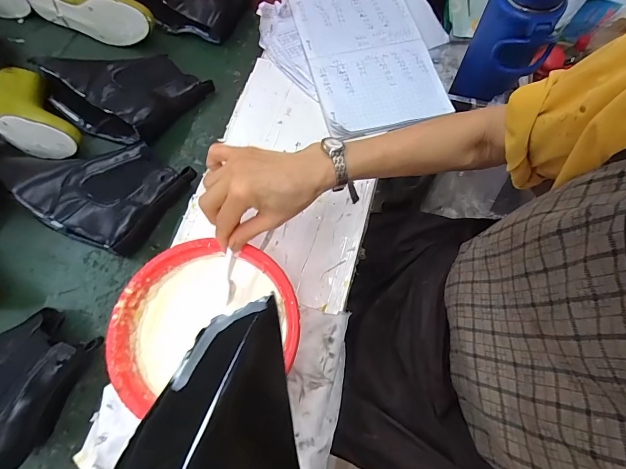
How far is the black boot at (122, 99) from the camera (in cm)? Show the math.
Edge pixels: (46, 94), (214, 90)
Actual size ≈ 26.5 cm
Apparent size = √((214 − 46)² + (94 − 90)²) = 168 px
Focal length ≈ 350 px
Depth = focal length × actual size ÷ apparent size = 350 × 26.5 ÷ 168 = 55.2 cm
